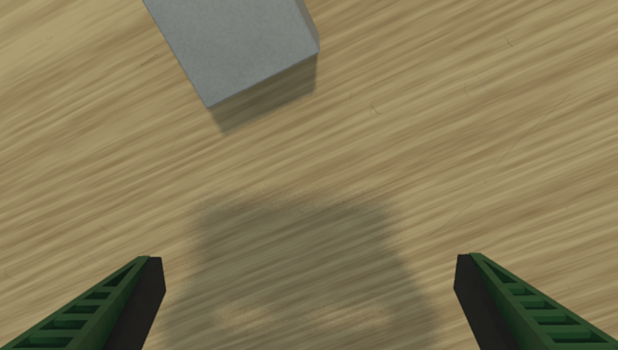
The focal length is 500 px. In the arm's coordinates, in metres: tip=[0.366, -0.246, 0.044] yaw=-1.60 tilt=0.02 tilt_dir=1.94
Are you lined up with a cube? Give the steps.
Cube: at (235, 41)
Going straight down, the gripper lands at: (312, 135)
Offset right in the image ≈ -0.020 m
Offset up in the image ≈ 0.040 m
Image right, in the arm's axes = (cos(yaw), sin(yaw)) = (cos(-1.60), sin(-1.60)) = (-0.029, -1.000)
Image up, in the arm's axes = (-sin(yaw), cos(yaw)) = (1.000, -0.029)
Move = offset right × image right + offset up × image up = -0.020 × (-0.029, -1.000) + 0.040 × (1.000, -0.029) = (0.041, 0.019) m
Target = tip + move = (0.366, -0.246) + (0.041, 0.019) = (0.407, -0.227) m
Distance to move = √(0.041² + 0.019²) = 0.045 m
Lined up (within 0.02 m)? 0.045 ≥ 0.02, so no
